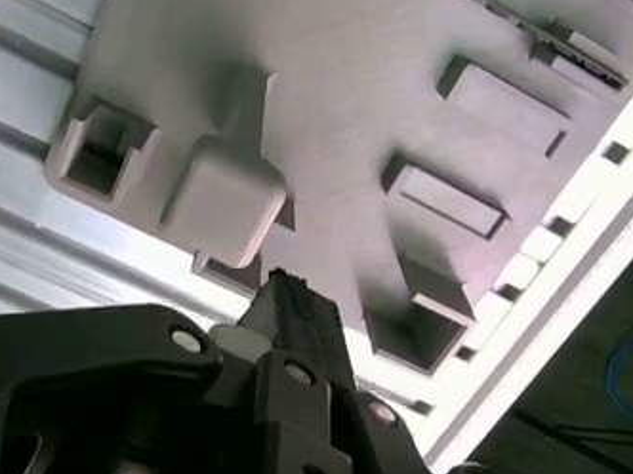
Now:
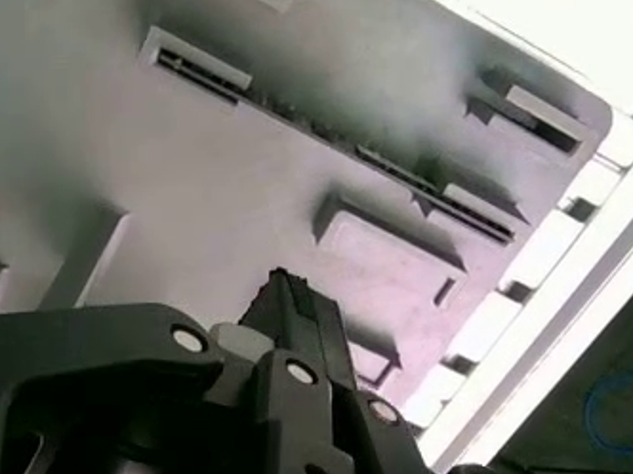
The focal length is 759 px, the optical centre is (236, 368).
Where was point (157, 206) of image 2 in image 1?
[301, 66]
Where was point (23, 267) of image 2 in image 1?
[173, 128]
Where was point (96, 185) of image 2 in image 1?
[247, 46]
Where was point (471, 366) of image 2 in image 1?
[569, 228]
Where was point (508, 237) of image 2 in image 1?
[622, 82]
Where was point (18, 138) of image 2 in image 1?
[180, 0]
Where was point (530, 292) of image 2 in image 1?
[627, 153]
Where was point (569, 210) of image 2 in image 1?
out of view
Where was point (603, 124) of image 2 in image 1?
out of view
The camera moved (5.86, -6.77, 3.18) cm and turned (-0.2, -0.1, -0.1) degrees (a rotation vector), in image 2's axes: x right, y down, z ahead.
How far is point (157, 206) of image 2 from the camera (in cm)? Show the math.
Same point in image 1: (301, 66)
Lens distortion: small
Without the rotation = (301, 66) rotated by (0.2, 0.1, 0.1) degrees = (303, 63)
Disparity in x = 303 - 157 = 146 px
Pixels from centre = 303 - 236 = 67 px
Depth = (focal length · move right - pixels from centre · move ahead) / disparity = (759 · 5.86 - 67 · 3.18) / 146 = (4447.74 - 213.06) / 146 = 4234.68 / 146 = 29.0 cm
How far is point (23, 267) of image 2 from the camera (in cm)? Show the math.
Same point in image 1: (173, 128)
Lens distortion: small
Without the rotation = (173, 128) rotated by (0.2, 0.1, 0.1) degrees = (175, 125)
Disparity in x = 175 - 23 = 152 px
Pixels from centre = 175 - 236 = -61 px
Depth = (focal length · move right - pixels from centre · move ahead) / disparity = (759 · 5.86 - (-61) · 3.18) / 152 = (4447.74 - (-193.98)) / 152 = 4641.72 / 152 = 30.5 cm
